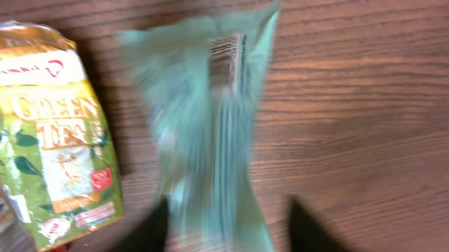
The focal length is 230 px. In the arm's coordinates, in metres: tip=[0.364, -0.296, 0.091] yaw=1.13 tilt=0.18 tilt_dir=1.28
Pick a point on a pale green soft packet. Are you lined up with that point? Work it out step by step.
Pale green soft packet: pixel (200, 113)
Spot straight below the gripper: (203, 118)
Offset right in the picture ≈ -0.003 m
Offset up in the picture ≈ 0.005 m
Picture right, in the arm's axes = (cos(yaw), sin(yaw)) = (cos(1.13), sin(1.13)) = (0.427, 0.904)
Picture up, in the arm's axes = (-sin(yaw), cos(yaw)) = (-0.904, 0.427)
Move = offset right * picture right + offset up * picture up = -0.003 * (0.427, 0.904) + 0.005 * (-0.904, 0.427) = (-0.006, -0.001) m
Goal = tip + move = (0.364, -0.296) + (-0.006, -0.001) = (0.358, -0.297) m
Length of the move = sqrt((-0.006)^2 + (-0.001)^2) = 0.006 m
Lined up (within 0.02 m)? 0.006 < 0.02, so yes
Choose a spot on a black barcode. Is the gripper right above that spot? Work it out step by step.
Black barcode: pixel (223, 56)
Spot straight below the gripper: (203, 118)
Offset right in the picture ≈ 0.016 m
Offset up in the picture ≈ 0.048 m
Picture right, in the arm's axes = (cos(yaw), sin(yaw)) = (cos(1.13), sin(1.13)) = (0.427, 0.904)
Picture up, in the arm's axes = (-sin(yaw), cos(yaw)) = (-0.904, 0.427)
Move = offset right * picture right + offset up * picture up = 0.016 * (0.427, 0.904) + 0.048 * (-0.904, 0.427) = (-0.037, 0.035) m
Goal = tip + move = (0.364, -0.296) + (-0.037, 0.035) = (0.327, -0.261) m
Length of the move = sqrt((-0.037)^2 + 0.035^2) = 0.051 m
Lined up (within 0.02 m)? 0.051 >= 0.02, so no
